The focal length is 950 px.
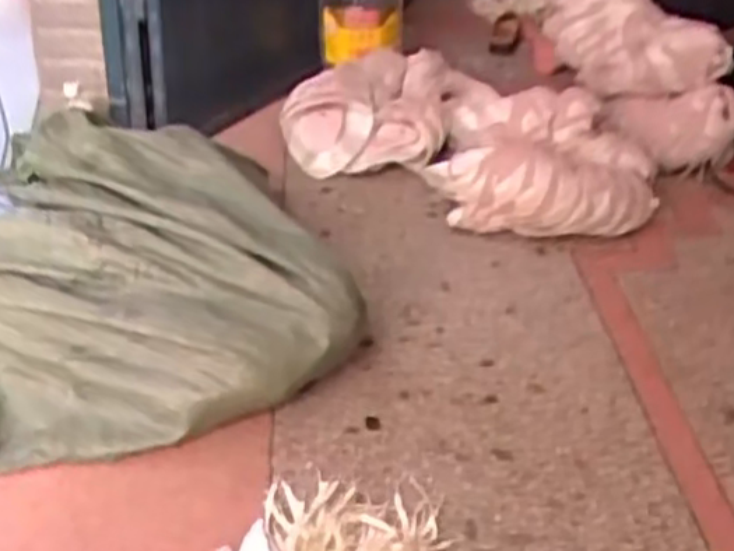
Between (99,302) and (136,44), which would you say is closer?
(99,302)

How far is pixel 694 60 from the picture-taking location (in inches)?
84.00

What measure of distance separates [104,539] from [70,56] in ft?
3.507

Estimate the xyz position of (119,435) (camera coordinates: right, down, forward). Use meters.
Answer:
(-0.325, 0.210, 1.238)

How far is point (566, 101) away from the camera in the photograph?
2051 mm

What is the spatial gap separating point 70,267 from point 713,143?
1.446 metres

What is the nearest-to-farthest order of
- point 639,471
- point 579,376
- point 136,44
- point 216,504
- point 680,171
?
point 216,504
point 639,471
point 579,376
point 136,44
point 680,171

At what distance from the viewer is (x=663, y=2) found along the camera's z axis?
7.357ft

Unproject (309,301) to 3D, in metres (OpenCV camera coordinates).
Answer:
(-0.079, 0.036, 1.304)

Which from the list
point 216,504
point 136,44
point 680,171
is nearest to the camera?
point 216,504

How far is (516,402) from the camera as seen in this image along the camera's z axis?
55.78 inches

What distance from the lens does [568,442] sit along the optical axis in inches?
53.01

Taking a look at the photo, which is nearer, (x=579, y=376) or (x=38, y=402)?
(x=38, y=402)

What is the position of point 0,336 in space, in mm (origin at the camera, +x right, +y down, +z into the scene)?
(-515, 86, 1321)

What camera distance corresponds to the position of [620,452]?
1330 millimetres

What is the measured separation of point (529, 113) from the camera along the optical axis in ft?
6.611

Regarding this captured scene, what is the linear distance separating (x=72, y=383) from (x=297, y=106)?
1.115m

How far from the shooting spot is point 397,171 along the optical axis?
2.026 meters

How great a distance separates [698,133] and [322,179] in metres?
0.833

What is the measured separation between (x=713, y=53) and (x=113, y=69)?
1.318m

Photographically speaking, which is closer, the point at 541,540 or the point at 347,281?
the point at 541,540

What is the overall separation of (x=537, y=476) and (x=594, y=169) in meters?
0.861

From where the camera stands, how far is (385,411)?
1366mm
